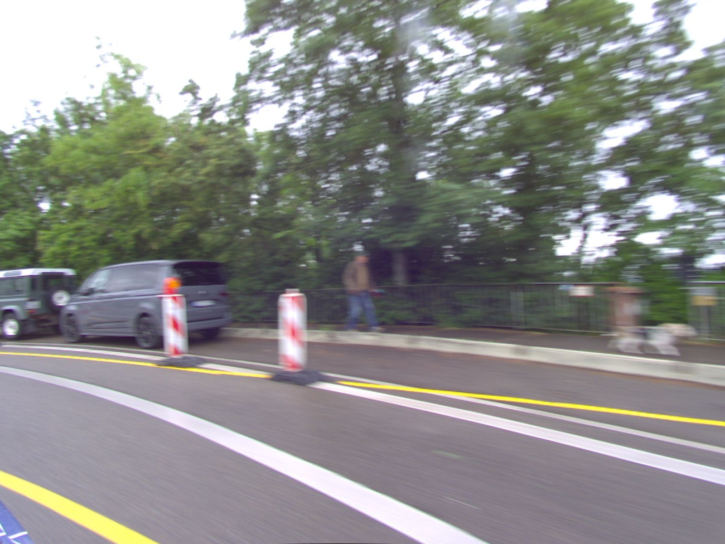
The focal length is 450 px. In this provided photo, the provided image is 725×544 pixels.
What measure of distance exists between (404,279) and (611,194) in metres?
5.24

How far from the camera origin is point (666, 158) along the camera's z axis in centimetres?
1008

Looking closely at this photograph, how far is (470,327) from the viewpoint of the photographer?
1031 cm

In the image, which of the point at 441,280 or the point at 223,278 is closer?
the point at 223,278

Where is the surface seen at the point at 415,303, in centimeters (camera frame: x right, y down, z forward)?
(138, 82, 1198)

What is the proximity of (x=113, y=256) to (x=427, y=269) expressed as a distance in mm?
13014

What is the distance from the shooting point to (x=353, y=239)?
35.3 ft

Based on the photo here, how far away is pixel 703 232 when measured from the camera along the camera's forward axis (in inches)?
343

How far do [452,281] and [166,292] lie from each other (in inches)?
264

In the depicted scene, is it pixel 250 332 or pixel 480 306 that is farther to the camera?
pixel 250 332

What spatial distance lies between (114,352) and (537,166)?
9.71 metres

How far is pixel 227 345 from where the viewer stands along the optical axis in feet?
33.9

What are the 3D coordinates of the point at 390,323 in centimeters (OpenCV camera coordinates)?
(72, 127, 1158)

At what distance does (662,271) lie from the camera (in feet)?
29.6

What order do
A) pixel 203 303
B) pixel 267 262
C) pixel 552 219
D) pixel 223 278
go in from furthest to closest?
pixel 267 262, pixel 223 278, pixel 203 303, pixel 552 219

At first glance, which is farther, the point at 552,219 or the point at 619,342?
the point at 552,219

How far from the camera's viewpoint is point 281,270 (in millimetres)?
14324

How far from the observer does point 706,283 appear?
8.78m

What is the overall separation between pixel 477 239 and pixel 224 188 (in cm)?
814

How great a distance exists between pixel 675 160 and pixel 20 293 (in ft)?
55.4

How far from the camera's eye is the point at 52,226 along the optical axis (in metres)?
17.7

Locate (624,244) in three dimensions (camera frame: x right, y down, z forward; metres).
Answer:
(6.34, -0.66, 11.29)

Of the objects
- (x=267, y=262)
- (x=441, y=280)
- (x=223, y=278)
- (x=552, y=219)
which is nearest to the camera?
(x=552, y=219)
